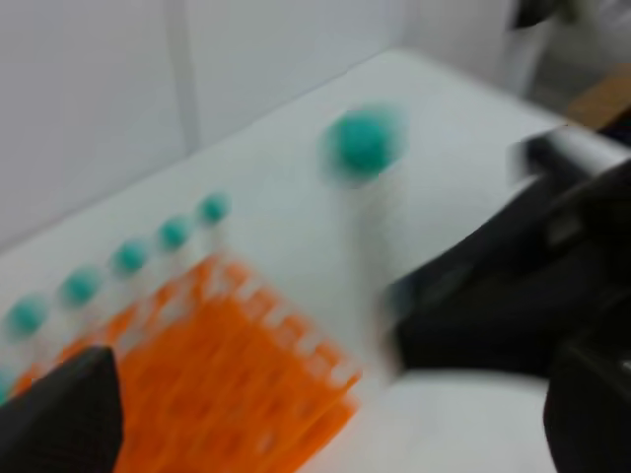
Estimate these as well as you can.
Query: I need to know: is pixel (293,447) over 20 centimetres from the camera? Answer yes or no.
Result: yes
Query: Which one is deeper in the image, pixel (191,256) or the rack seen at (227,366)?
Result: pixel (191,256)
Query: Please tell me the depth of pixel (261,443) as seen from the camera. A rough figure will do. Don't use digits.
Result: forty centimetres
Query: Distance between pixel (421,47) and the rack seen at (227,366) please
A rough figure will do. Don't use digits.
Result: seventy-three centimetres
Query: Of pixel (421,47) and pixel (317,205), which sits deeper in the scene?
Result: pixel (421,47)
Query: How far is pixel (317,205) to pixel (225,290)? A rough figure will do. Don't use digits.
Result: twenty-two centimetres
Query: Give me the depth of pixel (506,121). A rough figure will do. Don't use digits.
Result: eighty-three centimetres
